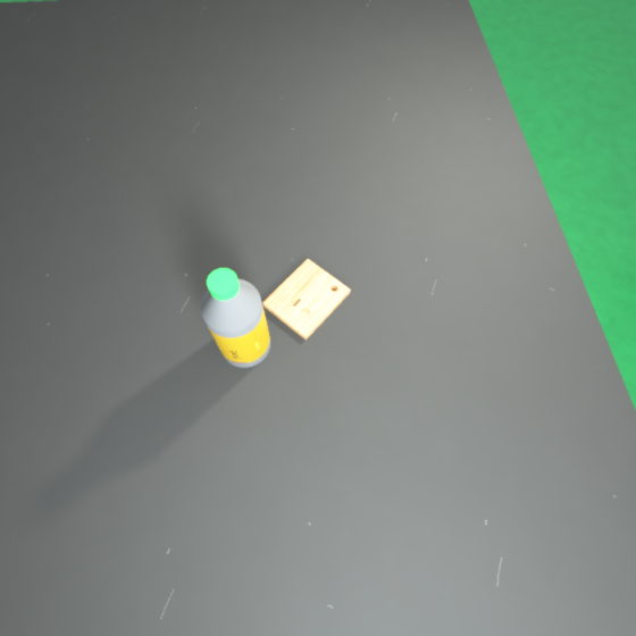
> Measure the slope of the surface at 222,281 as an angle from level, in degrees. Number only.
0
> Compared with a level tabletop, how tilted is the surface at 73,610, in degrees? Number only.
0
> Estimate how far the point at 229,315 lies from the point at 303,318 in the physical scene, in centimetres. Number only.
15
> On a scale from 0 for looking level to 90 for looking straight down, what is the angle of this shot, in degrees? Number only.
64
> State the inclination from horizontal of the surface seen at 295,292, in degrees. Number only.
0
